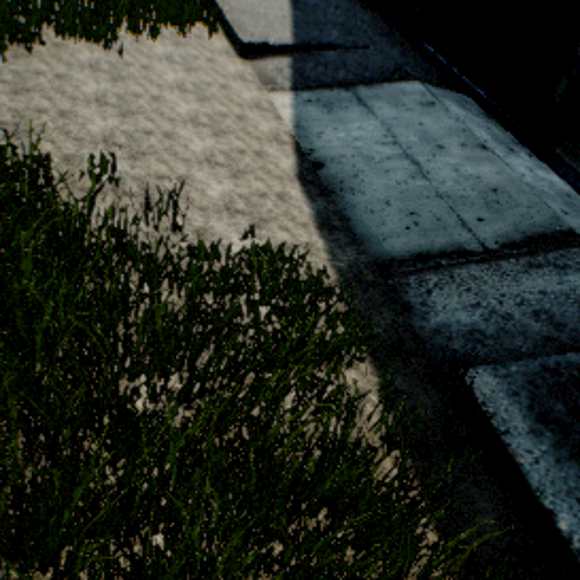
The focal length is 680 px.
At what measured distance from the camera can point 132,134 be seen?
7.42 m

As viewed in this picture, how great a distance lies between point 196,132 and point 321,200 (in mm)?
1619

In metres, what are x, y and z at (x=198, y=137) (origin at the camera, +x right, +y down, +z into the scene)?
(-0.94, -1.58, 7.92)

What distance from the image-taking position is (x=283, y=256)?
19.6 ft

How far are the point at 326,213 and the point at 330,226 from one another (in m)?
0.27

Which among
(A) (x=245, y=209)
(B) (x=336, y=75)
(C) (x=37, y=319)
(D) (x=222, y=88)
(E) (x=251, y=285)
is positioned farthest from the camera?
(B) (x=336, y=75)

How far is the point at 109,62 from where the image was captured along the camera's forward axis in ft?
29.6

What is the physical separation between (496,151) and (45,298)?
20.7ft

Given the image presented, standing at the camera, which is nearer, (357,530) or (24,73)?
(357,530)

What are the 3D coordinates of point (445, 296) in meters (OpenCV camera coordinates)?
(1.43, 0.07, 6.15)

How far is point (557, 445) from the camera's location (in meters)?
4.45

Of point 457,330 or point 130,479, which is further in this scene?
point 457,330

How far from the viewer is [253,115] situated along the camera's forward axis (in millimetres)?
9069

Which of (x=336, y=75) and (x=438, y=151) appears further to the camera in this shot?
(x=336, y=75)

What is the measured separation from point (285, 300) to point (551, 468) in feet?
7.63

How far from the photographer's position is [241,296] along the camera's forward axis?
17.7 ft

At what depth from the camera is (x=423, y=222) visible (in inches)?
284

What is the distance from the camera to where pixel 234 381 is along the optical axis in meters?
4.26

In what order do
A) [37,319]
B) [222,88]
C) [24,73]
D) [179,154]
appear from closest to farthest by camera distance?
1. [37,319]
2. [179,154]
3. [24,73]
4. [222,88]

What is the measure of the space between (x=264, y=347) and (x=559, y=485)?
83.2 inches

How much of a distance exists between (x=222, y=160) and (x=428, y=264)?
8.16 feet

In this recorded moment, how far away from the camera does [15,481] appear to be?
295cm

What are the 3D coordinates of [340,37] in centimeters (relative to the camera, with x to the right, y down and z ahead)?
(90, -395, 1182)
